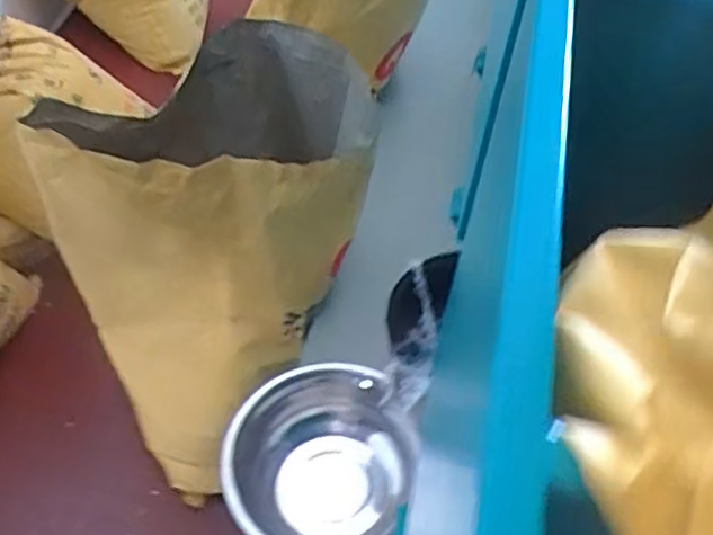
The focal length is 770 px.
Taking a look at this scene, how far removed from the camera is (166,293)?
1.055m

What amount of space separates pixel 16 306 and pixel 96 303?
0.319 metres

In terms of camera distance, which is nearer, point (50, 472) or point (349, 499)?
point (349, 499)

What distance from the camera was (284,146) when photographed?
97.8cm

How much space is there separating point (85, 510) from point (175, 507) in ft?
0.456

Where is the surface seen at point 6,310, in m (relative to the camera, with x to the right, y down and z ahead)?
(-0.587, 0.072, 1.295)

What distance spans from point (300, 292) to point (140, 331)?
0.301 meters

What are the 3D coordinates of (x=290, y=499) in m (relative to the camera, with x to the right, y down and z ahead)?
(-0.085, 0.298, 0.988)

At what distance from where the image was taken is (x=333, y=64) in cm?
89.1

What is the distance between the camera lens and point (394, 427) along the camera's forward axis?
2.867ft

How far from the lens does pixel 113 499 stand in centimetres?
121.0

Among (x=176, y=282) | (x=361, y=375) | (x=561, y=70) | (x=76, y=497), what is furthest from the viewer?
(x=76, y=497)

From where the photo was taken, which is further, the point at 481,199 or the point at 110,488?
the point at 110,488

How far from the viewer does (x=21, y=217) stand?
1.325 m

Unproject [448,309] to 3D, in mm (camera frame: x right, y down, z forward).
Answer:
(106, 48, 880)

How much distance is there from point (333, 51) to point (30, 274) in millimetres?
791

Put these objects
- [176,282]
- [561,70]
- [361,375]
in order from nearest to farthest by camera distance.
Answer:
[561,70], [361,375], [176,282]

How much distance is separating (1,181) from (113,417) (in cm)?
43.1

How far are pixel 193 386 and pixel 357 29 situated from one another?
1.850ft

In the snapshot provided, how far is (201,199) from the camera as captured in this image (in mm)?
853

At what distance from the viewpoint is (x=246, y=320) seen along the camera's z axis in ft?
3.426

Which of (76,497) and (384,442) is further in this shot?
(76,497)

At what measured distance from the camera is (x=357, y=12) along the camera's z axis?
40.65 inches
